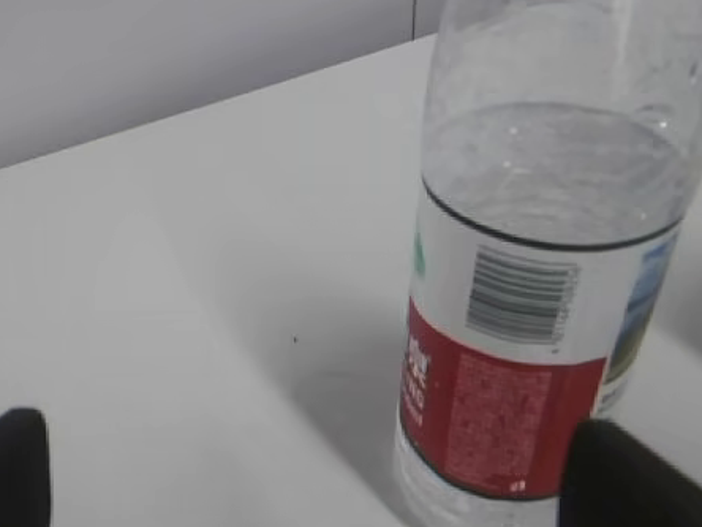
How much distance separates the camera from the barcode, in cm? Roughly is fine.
17
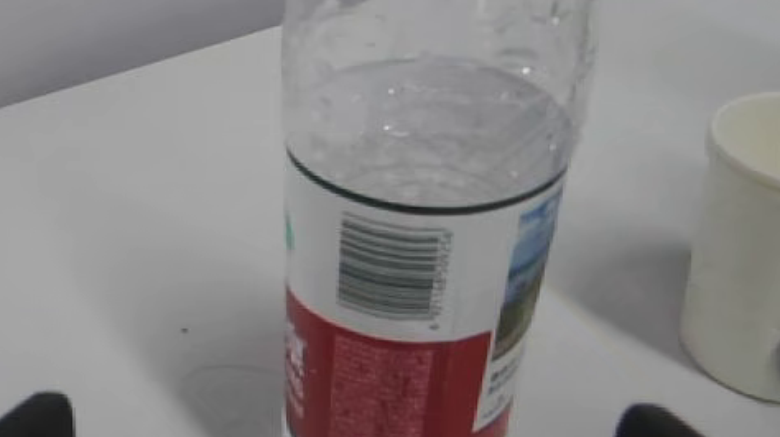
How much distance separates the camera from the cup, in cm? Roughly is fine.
26
